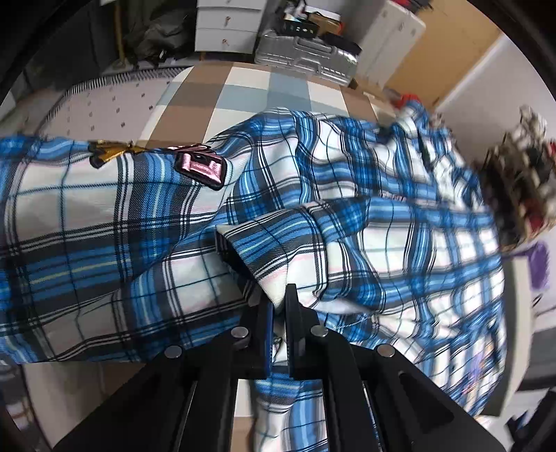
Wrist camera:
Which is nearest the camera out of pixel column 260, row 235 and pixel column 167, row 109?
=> Checking pixel column 260, row 235 against pixel column 167, row 109, the one with less depth is pixel column 260, row 235.
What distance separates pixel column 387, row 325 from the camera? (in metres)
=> Pixel column 387, row 325 has a depth from the camera of 0.155 m.
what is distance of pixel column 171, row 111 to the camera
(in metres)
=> The estimated depth of pixel column 171, row 111 from the camera is 0.185 m.
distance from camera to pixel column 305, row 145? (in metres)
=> In camera coordinates, pixel column 305, row 145 has a depth of 0.187 m.
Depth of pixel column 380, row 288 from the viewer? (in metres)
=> Pixel column 380, row 288 has a depth from the camera of 0.158 m.
